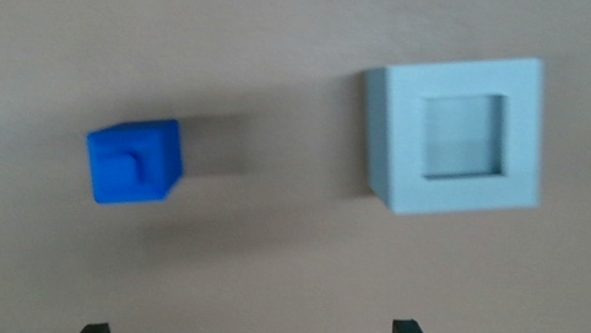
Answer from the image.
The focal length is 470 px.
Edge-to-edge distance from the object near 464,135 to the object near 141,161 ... 134mm
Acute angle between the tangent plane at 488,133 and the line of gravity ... 83°
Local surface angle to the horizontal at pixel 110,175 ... 3°
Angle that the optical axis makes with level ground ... 80°
